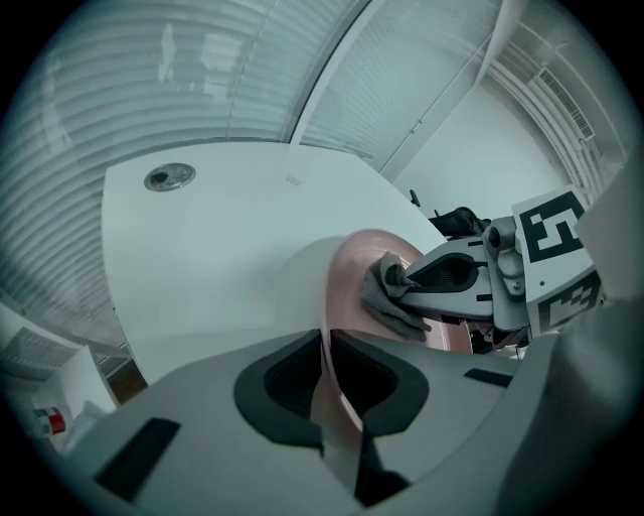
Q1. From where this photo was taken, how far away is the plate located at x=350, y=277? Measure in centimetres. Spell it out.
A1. fifteen centimetres

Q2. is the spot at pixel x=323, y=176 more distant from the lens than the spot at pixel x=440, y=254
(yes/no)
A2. yes

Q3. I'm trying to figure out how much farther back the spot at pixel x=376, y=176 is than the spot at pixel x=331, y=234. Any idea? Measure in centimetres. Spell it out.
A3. thirty-three centimetres

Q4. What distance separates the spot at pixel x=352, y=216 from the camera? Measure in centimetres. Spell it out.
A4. twenty-five centimetres

